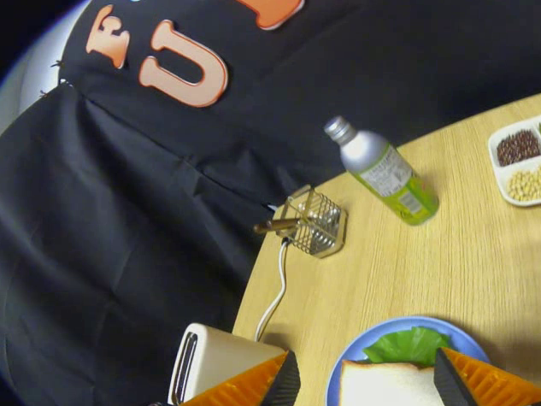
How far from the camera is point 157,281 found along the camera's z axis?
89.3 centimetres

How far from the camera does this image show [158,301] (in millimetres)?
857

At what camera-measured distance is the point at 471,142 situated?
370 mm

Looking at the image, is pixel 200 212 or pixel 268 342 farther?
pixel 200 212

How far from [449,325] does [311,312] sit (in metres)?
0.274

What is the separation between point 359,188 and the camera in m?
0.561

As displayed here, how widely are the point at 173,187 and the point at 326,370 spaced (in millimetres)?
937

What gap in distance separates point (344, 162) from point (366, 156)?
31 mm

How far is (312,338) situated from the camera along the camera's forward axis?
39.3 centimetres

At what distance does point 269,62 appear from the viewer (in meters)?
0.552

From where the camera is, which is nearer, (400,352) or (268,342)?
(400,352)

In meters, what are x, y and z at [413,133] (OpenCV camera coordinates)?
(0.312, -0.195, 0.570)

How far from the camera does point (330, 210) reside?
0.508m

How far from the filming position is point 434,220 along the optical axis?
33.5cm

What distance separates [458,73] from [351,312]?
0.502 m

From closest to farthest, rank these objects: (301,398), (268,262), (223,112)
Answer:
(301,398)
(268,262)
(223,112)

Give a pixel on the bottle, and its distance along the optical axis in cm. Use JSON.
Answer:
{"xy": [384, 170], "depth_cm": 30.4}

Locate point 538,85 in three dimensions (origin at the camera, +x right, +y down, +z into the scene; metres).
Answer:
(0.424, -0.274, 0.281)
